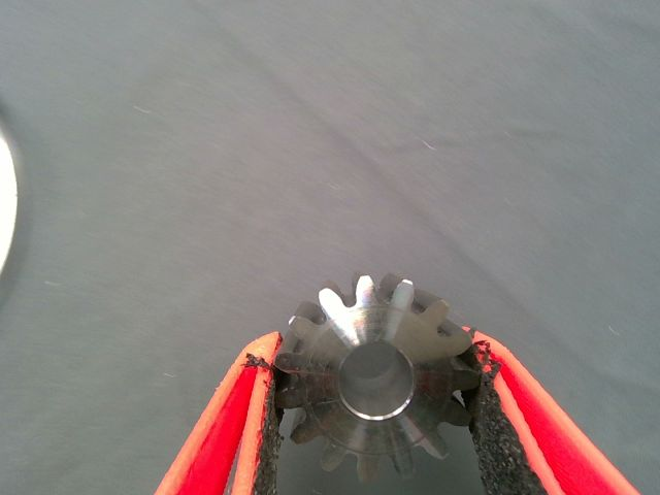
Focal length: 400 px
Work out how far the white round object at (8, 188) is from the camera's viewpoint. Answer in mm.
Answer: The depth is 153 mm.
